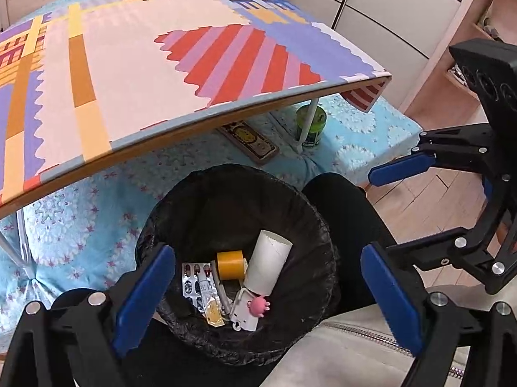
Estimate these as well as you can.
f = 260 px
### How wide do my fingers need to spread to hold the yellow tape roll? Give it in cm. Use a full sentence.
In reality, the yellow tape roll is 4.7 cm wide.

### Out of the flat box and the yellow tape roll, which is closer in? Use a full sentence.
The nearer to the camera, of the flat box and the yellow tape roll, is the yellow tape roll.

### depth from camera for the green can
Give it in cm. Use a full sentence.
Looking through the camera, the green can is about 59.0 cm away.

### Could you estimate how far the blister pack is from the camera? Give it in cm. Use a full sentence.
Looking through the camera, the blister pack is about 38.5 cm away.

